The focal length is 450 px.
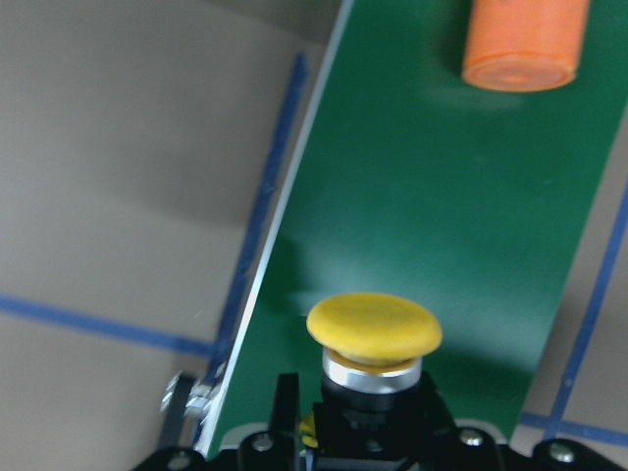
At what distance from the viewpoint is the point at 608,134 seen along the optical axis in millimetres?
202

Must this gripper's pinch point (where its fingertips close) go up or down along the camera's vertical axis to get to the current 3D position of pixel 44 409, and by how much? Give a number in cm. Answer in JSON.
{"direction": "down", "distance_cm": 4.5}

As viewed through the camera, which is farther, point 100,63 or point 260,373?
point 100,63

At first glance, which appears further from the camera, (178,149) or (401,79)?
(178,149)

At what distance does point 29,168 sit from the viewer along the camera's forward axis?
0.836 ft

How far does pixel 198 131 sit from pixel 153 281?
92 millimetres

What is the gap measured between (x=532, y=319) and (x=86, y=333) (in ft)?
0.798

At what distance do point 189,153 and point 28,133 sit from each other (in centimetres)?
8.8

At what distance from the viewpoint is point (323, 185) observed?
193 mm

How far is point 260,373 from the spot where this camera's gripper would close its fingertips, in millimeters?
55

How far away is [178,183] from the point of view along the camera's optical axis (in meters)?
0.266

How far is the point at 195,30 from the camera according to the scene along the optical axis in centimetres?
25.8

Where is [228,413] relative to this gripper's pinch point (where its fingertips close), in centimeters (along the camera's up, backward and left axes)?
(-2.1, -4.3, 5.2)

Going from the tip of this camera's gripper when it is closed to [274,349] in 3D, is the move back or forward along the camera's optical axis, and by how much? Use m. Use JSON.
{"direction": "forward", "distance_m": 0.039}

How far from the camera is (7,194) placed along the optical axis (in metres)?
0.255

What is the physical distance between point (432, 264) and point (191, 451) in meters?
0.130

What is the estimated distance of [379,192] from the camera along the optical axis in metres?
0.196

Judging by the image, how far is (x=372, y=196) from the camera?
19.6cm

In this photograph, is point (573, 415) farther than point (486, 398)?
Yes

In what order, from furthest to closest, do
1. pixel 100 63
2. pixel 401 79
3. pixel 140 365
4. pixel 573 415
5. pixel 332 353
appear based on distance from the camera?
pixel 573 415
pixel 140 365
pixel 100 63
pixel 401 79
pixel 332 353

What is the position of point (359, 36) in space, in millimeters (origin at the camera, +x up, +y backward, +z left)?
(84, -191, -18)

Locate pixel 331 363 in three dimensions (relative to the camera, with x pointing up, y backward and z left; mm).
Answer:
(-38, -138, -4)

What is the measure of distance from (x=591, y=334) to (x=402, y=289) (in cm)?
19.4

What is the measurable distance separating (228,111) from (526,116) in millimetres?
158

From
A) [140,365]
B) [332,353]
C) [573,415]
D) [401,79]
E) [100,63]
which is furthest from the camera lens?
[573,415]

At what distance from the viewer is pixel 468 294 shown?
0.206 metres

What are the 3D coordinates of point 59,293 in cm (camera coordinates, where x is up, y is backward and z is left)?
(-3.3, -26.4, 15.0)
